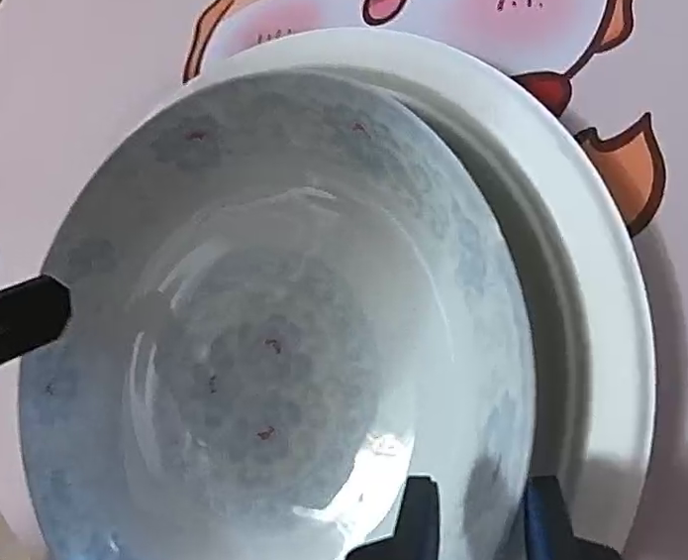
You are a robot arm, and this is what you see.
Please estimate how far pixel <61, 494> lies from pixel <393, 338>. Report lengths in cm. Around 13.0 cm, point to point.
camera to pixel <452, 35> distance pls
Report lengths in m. Pixel <452, 35> sits about 0.190 m away.
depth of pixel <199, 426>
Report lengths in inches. The camera is 7.2 in from pixel <199, 426>.
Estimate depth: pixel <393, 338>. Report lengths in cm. 15.7 cm or so.
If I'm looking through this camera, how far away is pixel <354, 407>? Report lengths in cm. 16.0 cm, roughly.
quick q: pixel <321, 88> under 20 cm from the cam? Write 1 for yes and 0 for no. 1
